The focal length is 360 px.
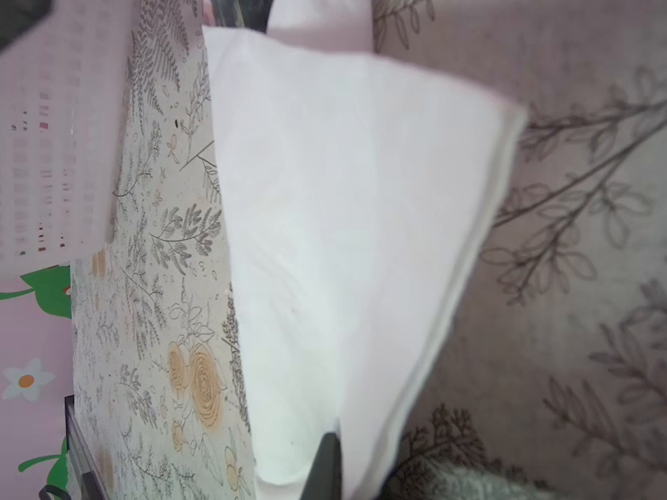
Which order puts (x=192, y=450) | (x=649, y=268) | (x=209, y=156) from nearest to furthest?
1. (x=649, y=268)
2. (x=209, y=156)
3. (x=192, y=450)

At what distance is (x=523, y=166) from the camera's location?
66 millimetres

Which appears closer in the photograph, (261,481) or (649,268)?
(649,268)

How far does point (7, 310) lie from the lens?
1.848 ft

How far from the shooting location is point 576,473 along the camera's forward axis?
0.199ft

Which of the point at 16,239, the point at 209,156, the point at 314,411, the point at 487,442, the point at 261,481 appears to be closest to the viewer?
the point at 487,442

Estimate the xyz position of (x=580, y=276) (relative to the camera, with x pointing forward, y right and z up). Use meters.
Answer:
(0.060, 0.043, -0.004)

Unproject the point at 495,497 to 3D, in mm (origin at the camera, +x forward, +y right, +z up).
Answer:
(72, 34, -48)

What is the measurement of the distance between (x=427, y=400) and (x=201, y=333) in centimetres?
13.6

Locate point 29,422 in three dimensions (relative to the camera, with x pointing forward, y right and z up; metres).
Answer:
(0.581, -0.479, -0.256)

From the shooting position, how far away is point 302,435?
11.6cm

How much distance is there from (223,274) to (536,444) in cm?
13.5

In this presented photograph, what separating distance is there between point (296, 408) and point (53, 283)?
25.74 inches

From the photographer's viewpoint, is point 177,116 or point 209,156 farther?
point 177,116

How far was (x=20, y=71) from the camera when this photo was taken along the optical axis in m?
0.223

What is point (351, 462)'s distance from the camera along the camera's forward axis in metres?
0.086

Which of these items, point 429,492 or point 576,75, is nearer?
point 576,75

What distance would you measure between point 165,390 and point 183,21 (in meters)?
0.203

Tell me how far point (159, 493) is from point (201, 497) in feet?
0.267

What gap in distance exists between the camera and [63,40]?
0.755 feet

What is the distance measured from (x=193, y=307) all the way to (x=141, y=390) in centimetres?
13.0

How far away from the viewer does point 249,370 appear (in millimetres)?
144

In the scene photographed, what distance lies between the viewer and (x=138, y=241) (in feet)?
0.874
